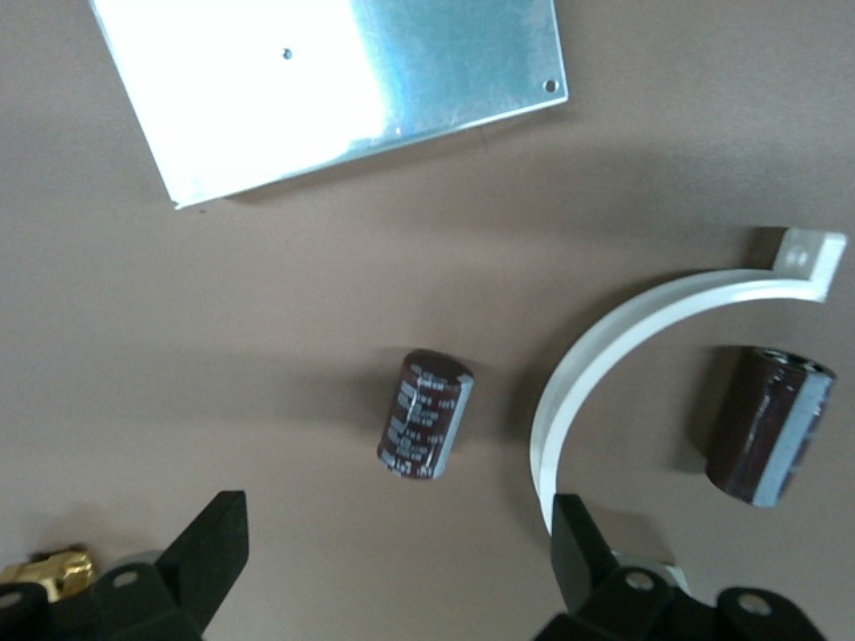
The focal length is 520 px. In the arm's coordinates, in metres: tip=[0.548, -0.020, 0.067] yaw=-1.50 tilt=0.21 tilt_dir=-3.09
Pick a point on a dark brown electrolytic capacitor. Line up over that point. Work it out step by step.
Dark brown electrolytic capacitor: at (434, 386)
Spot straight below the gripper: (406, 447)
Offset right in the picture ≈ 0.012 m
Offset up in the picture ≈ 0.026 m
Picture right, in the arm's axes = (cos(yaw), sin(yaw)) = (cos(-1.50), sin(-1.50)) = (0.071, -0.997)
Picture up, in the arm's axes = (-sin(yaw), cos(yaw)) = (0.997, 0.071)
Move = offset right × picture right + offset up × picture up = 0.012 × (0.071, -0.997) + 0.026 × (0.997, 0.071) = (0.027, -0.010) m
Target = tip + move = (0.548, -0.020) + (0.027, -0.010) = (0.575, -0.030) m
Distance to move = √(0.027² + (-0.010)²) = 0.029 m
Lined up before the move (within 0.02 m)? 0.029 ≥ 0.02, so no
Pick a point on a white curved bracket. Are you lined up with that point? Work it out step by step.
White curved bracket: at (803, 270)
Spot straight below the gripper: (406, 447)
Offset right in the picture ≈ 0.150 m
Offset up in the picture ≈ 0.069 m
Picture right, in the arm's axes = (cos(yaw), sin(yaw)) = (cos(-1.50), sin(-1.50)) = (0.071, -0.997)
Picture up, in the arm's axes = (-sin(yaw), cos(yaw)) = (0.997, 0.071)
Move = offset right × picture right + offset up × picture up = 0.150 × (0.071, -0.997) + 0.069 × (0.997, 0.071) = (0.079, -0.145) m
Target = tip + move = (0.548, -0.020) + (0.079, -0.145) = (0.627, -0.165) m
Distance to move = √(0.079² + (-0.145)²) = 0.165 m
Lined up (within 0.02 m)? 0.165 ≥ 0.02, so no
